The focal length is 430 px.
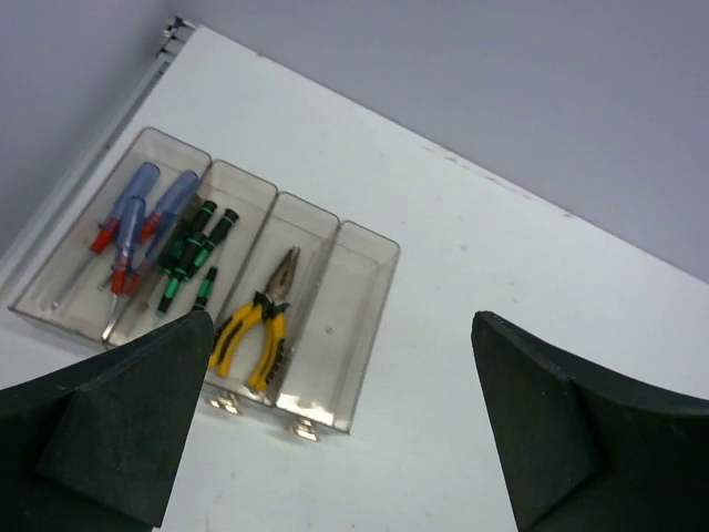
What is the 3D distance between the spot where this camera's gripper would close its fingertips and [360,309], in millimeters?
377

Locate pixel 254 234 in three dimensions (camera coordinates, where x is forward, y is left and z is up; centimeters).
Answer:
(51.1, 12.2, 4.5)

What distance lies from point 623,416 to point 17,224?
0.557 meters

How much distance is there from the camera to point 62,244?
0.429 m

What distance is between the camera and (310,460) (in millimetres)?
450

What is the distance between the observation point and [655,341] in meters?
0.674

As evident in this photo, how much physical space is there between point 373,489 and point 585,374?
0.430 meters

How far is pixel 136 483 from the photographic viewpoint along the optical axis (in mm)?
99

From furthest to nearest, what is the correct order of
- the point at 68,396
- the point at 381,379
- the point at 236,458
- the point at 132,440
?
the point at 381,379 → the point at 236,458 → the point at 132,440 → the point at 68,396

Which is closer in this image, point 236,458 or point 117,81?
point 236,458

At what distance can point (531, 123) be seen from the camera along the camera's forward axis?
23.69 inches

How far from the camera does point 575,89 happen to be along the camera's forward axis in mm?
538

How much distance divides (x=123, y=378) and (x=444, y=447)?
0.471 meters

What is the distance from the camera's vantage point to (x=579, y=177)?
664 mm

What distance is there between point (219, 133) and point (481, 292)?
40.1cm

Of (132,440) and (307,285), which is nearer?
(132,440)

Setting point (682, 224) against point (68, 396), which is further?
point (682, 224)

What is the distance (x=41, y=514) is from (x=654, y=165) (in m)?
0.741

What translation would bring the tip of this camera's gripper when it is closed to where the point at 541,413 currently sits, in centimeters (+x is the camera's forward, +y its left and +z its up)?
(-5.5, -4.6, -1.5)

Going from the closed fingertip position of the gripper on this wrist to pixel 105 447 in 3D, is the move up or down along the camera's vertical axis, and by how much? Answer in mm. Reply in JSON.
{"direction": "down", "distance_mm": 19}

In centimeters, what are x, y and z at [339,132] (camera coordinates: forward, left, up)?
(60.7, 2.5, 19.6)

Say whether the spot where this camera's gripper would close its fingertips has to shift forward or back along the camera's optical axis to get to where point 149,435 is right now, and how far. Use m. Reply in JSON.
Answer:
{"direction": "back", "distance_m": 0.045}

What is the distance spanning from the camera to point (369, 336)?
0.495m

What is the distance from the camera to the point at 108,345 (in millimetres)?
405

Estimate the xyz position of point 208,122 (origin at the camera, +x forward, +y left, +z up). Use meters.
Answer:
(0.543, 0.188, 0.189)

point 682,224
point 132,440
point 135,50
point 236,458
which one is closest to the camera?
point 132,440

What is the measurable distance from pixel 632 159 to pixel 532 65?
0.214m
